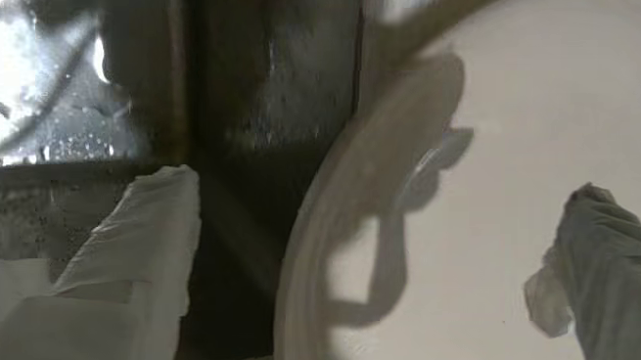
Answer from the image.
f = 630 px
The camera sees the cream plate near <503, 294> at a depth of 24.7 centimetres.
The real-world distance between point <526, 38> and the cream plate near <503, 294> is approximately 9.9 centimetres.
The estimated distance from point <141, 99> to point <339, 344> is 23.0 centimetres.
